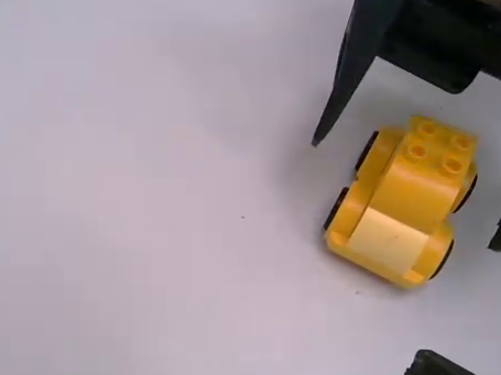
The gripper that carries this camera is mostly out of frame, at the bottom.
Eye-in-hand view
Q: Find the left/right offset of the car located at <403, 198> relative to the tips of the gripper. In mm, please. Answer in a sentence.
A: My estimate is 99 mm right.
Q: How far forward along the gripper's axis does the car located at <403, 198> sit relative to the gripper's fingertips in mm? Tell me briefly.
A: Around 118 mm forward.
